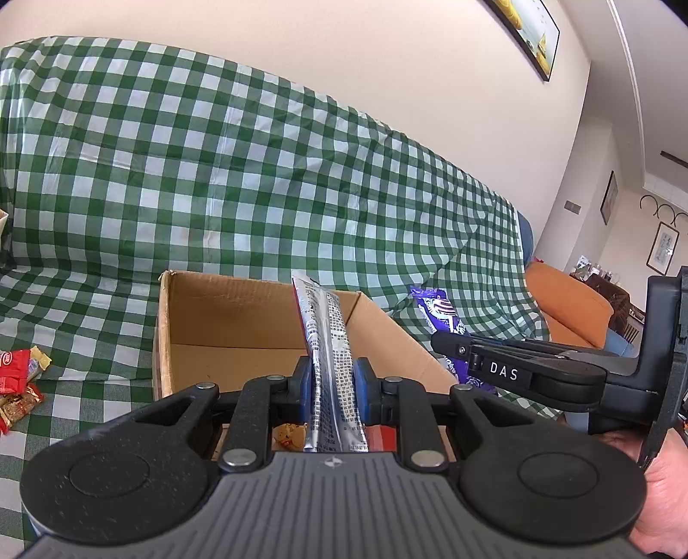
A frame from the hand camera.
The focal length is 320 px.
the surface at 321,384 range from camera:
12.6 centimeters
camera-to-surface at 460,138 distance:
100.2 centimeters
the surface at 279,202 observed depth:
59.7 centimeters
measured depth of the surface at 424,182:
81.5 centimeters
